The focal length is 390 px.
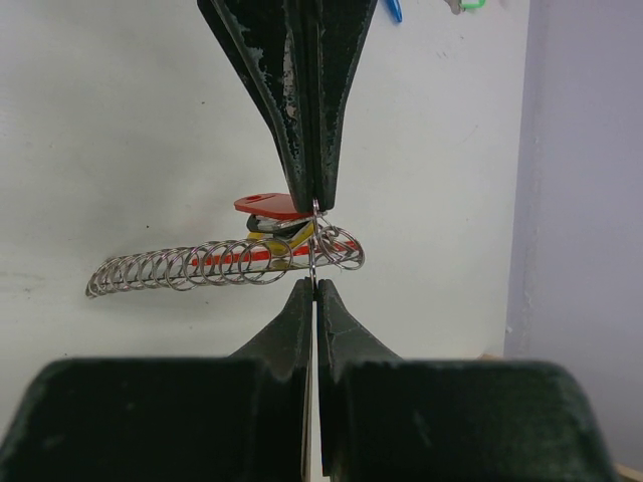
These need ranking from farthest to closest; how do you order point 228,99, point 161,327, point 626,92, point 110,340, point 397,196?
1. point 626,92
2. point 397,196
3. point 228,99
4. point 161,327
5. point 110,340

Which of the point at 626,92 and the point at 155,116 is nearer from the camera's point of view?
the point at 155,116

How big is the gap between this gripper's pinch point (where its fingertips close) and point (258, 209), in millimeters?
37

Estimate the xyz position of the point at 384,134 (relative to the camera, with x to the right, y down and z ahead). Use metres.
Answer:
(0.065, -0.113, 0.408)

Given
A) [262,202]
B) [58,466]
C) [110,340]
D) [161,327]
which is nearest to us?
[58,466]

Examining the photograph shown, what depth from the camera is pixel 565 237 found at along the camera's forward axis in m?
0.60

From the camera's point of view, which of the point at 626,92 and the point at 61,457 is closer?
the point at 61,457

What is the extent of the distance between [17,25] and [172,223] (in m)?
0.13

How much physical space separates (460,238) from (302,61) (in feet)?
1.55

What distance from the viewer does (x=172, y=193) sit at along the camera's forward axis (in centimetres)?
26.4

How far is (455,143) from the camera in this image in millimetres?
503

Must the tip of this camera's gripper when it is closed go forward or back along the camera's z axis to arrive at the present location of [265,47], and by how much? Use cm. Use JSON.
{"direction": "back", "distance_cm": 6.5}

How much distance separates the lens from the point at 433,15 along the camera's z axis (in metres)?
0.46

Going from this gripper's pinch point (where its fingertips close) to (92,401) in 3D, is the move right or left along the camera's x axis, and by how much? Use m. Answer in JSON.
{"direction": "left", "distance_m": 0.017}

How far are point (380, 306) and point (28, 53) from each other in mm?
346

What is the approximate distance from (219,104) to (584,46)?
24.05 inches

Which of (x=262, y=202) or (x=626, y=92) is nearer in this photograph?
(x=262, y=202)

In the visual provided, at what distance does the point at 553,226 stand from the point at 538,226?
0.02 meters

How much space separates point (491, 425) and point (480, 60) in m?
0.61

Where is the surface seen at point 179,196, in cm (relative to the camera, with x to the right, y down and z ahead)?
(-9.7, -3.1, 26.7)

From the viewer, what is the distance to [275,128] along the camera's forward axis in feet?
0.34

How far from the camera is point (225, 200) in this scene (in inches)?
11.42

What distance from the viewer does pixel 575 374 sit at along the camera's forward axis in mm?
582

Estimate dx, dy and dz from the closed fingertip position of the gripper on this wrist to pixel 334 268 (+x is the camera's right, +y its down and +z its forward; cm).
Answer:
(1.4, 0.8, 21.8)

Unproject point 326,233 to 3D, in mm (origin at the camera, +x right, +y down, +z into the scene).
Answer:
(2, -3, 152)

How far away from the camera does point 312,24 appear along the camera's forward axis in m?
0.08

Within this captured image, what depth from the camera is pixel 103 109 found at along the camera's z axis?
0.766ft
